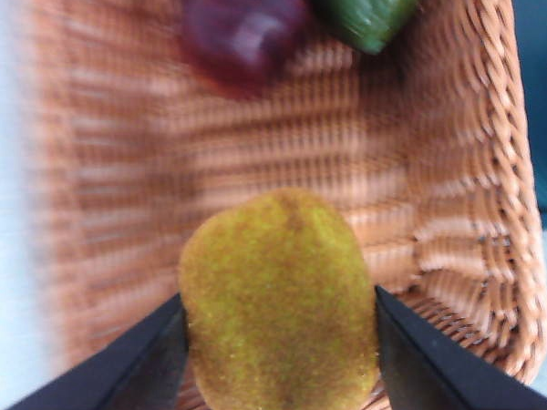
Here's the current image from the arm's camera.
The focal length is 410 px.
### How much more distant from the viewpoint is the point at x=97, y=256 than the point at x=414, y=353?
About 96mm

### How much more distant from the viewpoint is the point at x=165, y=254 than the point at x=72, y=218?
About 38mm

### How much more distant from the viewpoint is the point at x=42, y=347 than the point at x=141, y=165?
About 37mm

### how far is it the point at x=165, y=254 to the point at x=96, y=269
About 44mm

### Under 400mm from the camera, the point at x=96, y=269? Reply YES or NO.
YES

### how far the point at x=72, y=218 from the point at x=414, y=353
About 153mm

